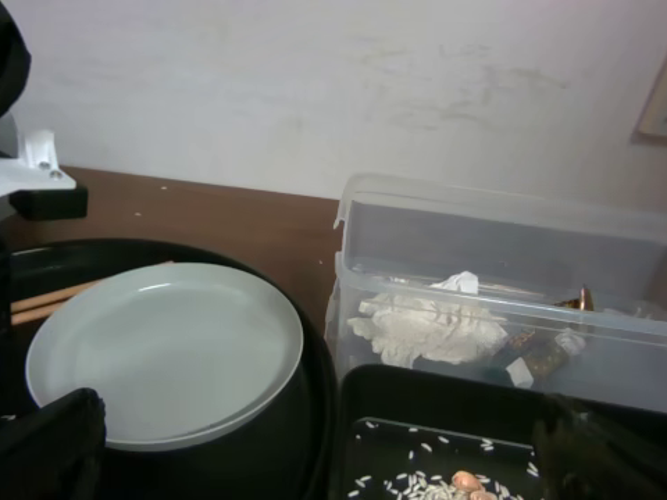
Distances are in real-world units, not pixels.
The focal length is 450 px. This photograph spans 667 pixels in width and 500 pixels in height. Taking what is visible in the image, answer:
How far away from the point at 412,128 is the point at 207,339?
37.3 cm

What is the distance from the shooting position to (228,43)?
21.16 inches

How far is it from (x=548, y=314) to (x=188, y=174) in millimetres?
507

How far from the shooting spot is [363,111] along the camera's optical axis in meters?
0.567

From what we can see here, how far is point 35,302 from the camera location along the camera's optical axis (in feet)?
1.171

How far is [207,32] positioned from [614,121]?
0.494m

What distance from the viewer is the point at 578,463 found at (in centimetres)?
8.1

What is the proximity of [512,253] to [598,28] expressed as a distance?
270 mm

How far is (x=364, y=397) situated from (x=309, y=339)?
63 mm

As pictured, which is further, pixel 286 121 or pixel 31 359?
pixel 286 121

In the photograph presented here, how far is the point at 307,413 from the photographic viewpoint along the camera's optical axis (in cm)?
29.5

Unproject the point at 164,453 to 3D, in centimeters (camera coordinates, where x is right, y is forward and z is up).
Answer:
(-10.0, 26.2, -12.0)

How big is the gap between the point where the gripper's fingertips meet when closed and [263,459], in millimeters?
197

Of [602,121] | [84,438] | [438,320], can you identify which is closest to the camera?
[84,438]

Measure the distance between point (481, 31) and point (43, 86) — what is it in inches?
21.77

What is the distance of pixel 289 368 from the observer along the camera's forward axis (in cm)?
30.5

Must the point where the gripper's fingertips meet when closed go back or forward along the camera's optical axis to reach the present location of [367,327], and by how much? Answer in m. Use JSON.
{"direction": "forward", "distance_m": 0.198}

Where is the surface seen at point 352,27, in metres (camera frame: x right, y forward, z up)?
(0.021, 0.521, 0.259)

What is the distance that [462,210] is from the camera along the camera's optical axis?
0.430 metres

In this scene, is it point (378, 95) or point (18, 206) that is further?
point (378, 95)

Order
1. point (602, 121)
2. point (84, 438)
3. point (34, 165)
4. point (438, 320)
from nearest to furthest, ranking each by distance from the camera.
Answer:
point (84, 438)
point (438, 320)
point (34, 165)
point (602, 121)

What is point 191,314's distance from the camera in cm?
36.6

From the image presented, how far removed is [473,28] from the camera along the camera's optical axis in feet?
1.670

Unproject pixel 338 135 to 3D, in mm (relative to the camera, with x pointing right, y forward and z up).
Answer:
(6, 582, 148)

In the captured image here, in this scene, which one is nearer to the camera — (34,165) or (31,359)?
(31,359)

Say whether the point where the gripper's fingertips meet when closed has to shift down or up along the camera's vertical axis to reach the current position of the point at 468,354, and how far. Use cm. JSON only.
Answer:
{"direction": "down", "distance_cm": 3.4}

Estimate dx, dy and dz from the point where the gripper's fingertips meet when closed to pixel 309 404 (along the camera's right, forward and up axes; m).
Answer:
(-0.013, 0.204, -0.068)
